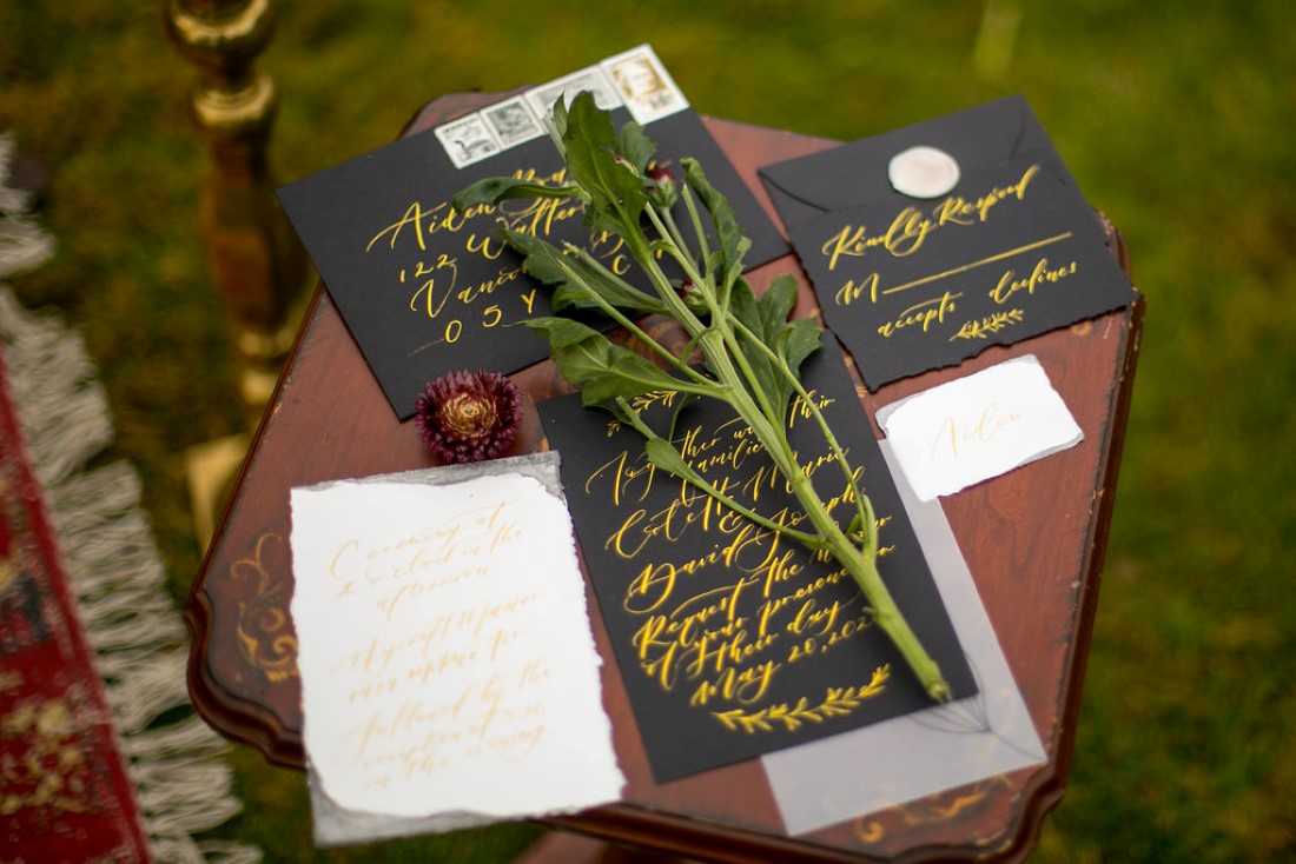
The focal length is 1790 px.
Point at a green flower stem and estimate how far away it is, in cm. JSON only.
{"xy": [806, 490], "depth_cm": 68.9}
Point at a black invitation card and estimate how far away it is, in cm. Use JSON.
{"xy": [741, 582], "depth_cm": 69.5}
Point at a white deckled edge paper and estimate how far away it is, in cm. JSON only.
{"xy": [448, 652], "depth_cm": 67.9}
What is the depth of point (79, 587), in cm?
99.7
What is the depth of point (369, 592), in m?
0.689
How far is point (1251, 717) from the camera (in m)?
1.031
